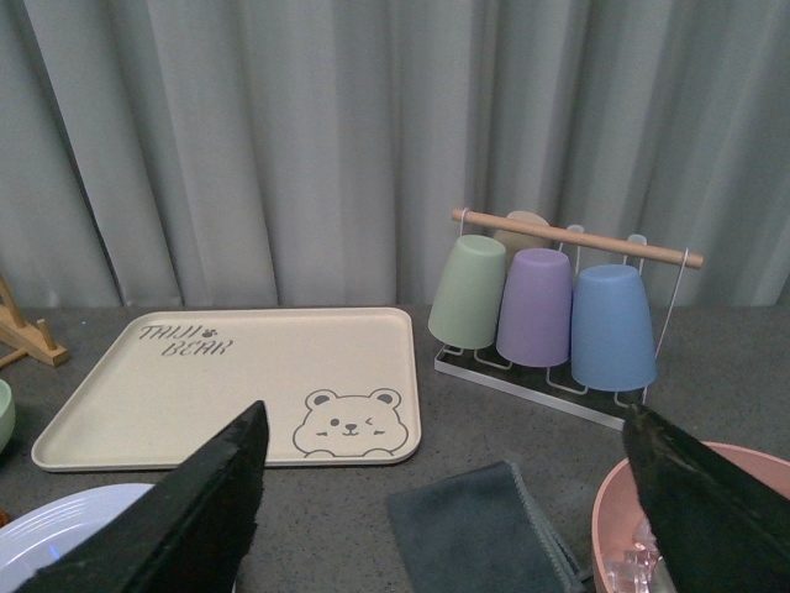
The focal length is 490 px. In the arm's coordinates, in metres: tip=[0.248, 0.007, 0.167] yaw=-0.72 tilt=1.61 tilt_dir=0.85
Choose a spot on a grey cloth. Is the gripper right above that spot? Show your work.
Grey cloth: at (475, 529)
Spot straight below the gripper: below the picture
Offset right in the picture ≈ 0.049 m
Offset up in the picture ≈ 0.187 m
Picture right, in the arm's axes = (cos(yaw), sin(yaw)) = (cos(-0.72), sin(-0.72)) = (0.752, -0.659)
Picture up, in the arm's axes = (-sin(yaw), cos(yaw)) = (0.659, 0.752)
Move = offset right · picture right + offset up · picture up = 0.049 · (0.752, -0.659) + 0.187 · (0.659, 0.752) = (0.160, 0.108) m
Goal = tip + move = (0.248, 0.007) + (0.160, 0.108) = (0.408, 0.115) m
Distance to move = √(0.160² + 0.108²) = 0.193 m
Lined up (within 0.02 m)? 0.193 ≥ 0.02, so no
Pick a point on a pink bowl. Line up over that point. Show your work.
Pink bowl: at (617, 519)
Spot straight below the gripper: below the picture
Offset right in the picture ≈ 0.143 m
Offset up in the picture ≈ 0.157 m
Picture right, in the arm's axes = (cos(yaw), sin(yaw)) = (cos(-0.72), sin(-0.72)) = (0.752, -0.659)
Picture up, in the arm's axes = (-sin(yaw), cos(yaw)) = (0.659, 0.752)
Move = offset right · picture right + offset up · picture up = 0.143 · (0.752, -0.659) + 0.157 · (0.659, 0.752) = (0.211, 0.024) m
Goal = tip + move = (0.248, 0.007) + (0.211, 0.024) = (0.459, 0.031) m
Distance to move = √(0.211² + 0.024²) = 0.212 m
Lined up before the move (within 0.02 m)? 0.212 ≥ 0.02, so no
